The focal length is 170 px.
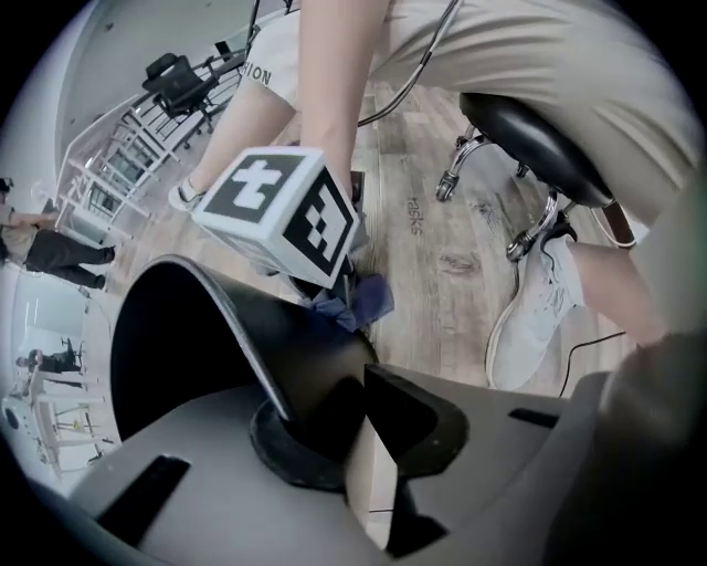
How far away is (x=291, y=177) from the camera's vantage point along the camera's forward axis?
0.072 meters

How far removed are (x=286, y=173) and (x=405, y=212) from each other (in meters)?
0.312

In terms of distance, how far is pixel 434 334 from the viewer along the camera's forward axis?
0.840 ft

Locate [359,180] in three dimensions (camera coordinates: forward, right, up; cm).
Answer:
(18.2, 0.5, 12.2)

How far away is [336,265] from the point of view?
0.391 ft

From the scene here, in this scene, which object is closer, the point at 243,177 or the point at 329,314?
the point at 243,177

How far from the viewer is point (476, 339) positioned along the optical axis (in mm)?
241

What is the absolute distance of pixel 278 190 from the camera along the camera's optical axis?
0.070 m

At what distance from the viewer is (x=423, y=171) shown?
1.197 ft

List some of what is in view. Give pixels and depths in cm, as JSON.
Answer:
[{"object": "cloth", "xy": [362, 301], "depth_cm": 25.1}]

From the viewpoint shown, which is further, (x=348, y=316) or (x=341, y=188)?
(x=348, y=316)

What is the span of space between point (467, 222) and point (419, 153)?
26.5 centimetres

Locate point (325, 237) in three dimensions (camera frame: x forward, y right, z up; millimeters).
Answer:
(100, -18, 28)

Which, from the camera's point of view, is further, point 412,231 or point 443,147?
point 443,147

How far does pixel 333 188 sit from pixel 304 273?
5.6 centimetres

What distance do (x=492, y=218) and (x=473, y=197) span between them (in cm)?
6.8

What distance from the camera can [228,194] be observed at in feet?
0.241

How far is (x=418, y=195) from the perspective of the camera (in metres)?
0.344
